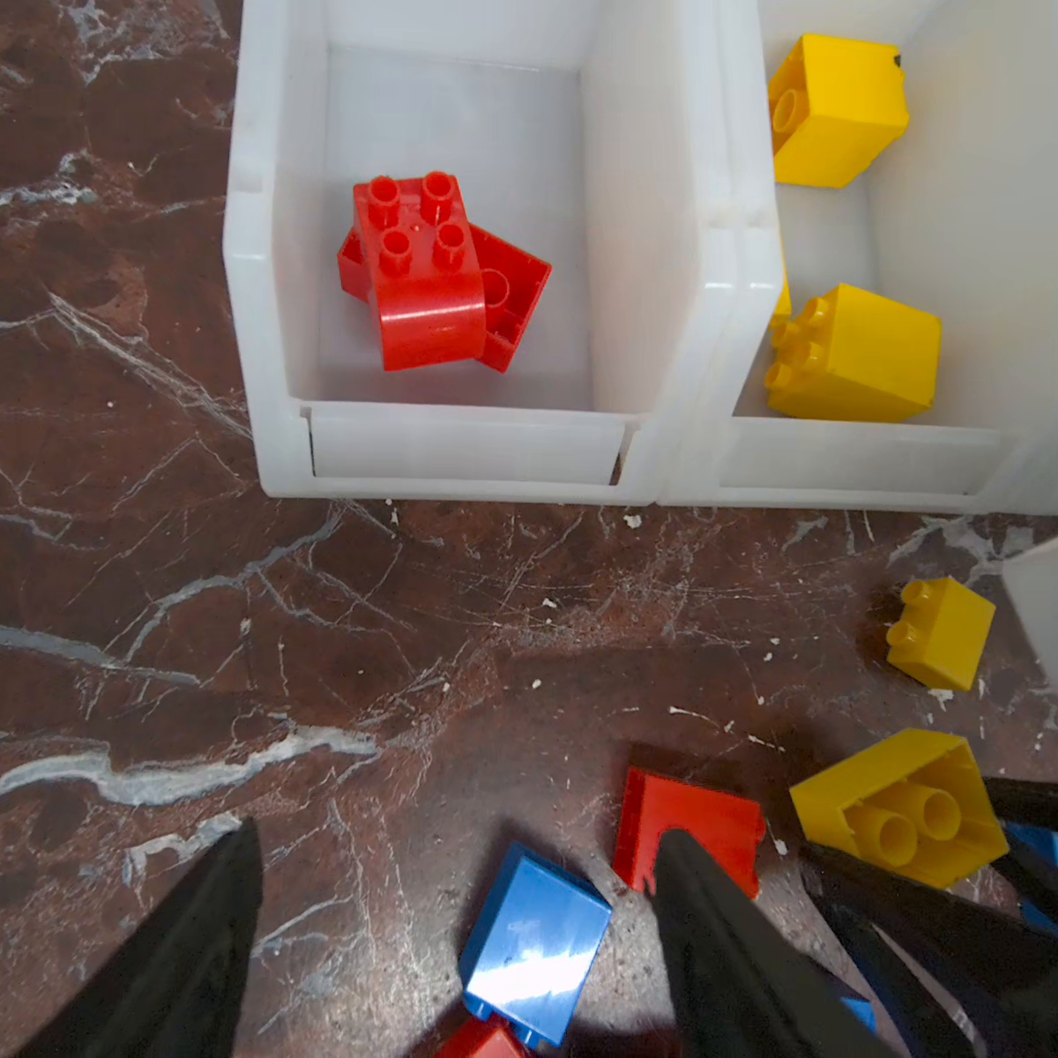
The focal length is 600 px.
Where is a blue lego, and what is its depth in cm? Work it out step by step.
Pixel: (538, 935)
Opposite edges: (476, 924), (587, 974)
Apparent size = √((587 − 476)² + (974 − 924)²) = 122 px
Actual size ≈ 3.5 cm
Distance from the camera = focal length × actual size / apparent size = 600 × 3.5 / 122 = 17.2 cm
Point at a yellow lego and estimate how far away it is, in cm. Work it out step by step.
Pixel: (902, 806)
Opposite edges: (842, 850), (982, 780)
Apparent size = √((982 − 842)² + (850 − 780)²) = 157 px
Actual size ≈ 4.5 cm
Distance from the camera = focal length × actual size / apparent size = 600 × 4.5 / 157 = 17.2 cm
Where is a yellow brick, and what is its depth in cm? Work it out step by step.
Pixel: (937, 641)
Opposite edges: (923, 683), (954, 580)
Apparent size = √((954 − 923)² + (683 − 580)²) = 108 px
Actual size ≈ 3.5 cm
Distance from the camera = focal length × actual size / apparent size = 600 × 3.5 / 108 = 19.4 cm
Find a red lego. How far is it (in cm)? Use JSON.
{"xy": [661, 802], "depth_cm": 18.6}
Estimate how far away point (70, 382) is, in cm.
20.1
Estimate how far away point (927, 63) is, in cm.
21.9
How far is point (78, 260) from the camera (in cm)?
20.8
